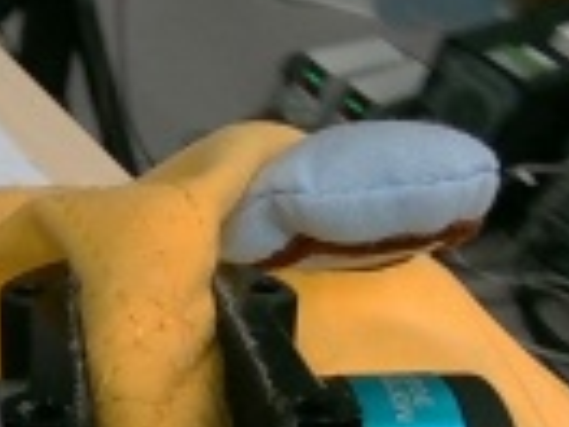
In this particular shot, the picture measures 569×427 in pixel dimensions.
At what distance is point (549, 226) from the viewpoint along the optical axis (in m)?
1.829

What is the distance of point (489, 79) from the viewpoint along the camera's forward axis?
1612mm

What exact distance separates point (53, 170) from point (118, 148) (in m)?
0.954

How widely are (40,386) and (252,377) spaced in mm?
19

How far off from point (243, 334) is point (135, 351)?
1.1 centimetres

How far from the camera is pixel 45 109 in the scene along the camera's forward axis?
68.8 centimetres

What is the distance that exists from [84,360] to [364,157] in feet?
0.174

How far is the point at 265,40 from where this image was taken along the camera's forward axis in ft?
7.382

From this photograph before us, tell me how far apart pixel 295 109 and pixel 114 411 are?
189.2 cm

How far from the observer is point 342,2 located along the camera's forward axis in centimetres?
251.0

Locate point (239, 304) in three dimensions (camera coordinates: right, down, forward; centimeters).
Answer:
(-0.5, 0.9, 9.7)

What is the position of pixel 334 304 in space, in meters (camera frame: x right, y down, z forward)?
(0.007, 0.015, 0.157)

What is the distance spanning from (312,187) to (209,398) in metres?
0.044

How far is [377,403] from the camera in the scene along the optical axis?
0.271 ft

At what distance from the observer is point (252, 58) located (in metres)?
2.166

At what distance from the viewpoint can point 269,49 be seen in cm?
222.0

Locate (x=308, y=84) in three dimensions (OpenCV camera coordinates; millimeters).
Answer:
(34, -251, 1937)

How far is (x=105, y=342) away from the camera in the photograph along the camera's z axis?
3.65 inches
